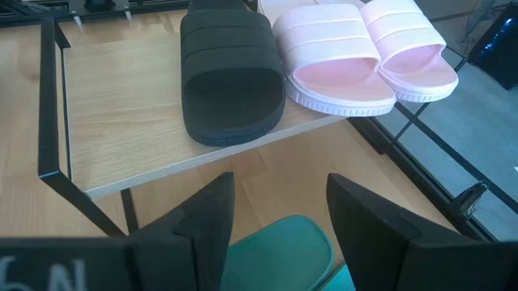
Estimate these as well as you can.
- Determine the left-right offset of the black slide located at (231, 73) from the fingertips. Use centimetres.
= left: 3.2
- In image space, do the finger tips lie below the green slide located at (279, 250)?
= nope
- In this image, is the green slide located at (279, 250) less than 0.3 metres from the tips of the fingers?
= yep
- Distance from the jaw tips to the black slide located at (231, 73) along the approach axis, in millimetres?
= 126
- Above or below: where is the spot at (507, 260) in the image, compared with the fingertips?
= below
